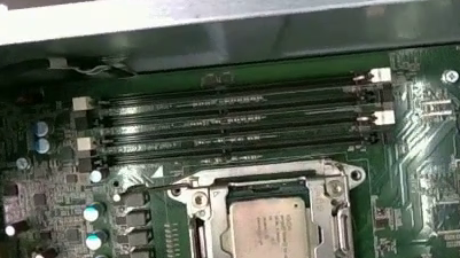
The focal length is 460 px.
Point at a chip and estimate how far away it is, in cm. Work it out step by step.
Location: (269, 227)
Edges: (233, 243), (307, 236)
Size in the image = √((307 - 233)² + (243 - 236)²) = 74 px
True size ≈ 3.8 cm
Distance = focal length × true size / size in the image = 460 × 3.8 / 74 = 23.6 cm
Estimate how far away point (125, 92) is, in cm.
24.0
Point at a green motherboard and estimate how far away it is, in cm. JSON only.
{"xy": [450, 227], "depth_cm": 23.3}
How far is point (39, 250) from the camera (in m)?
0.242
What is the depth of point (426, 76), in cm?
23.2
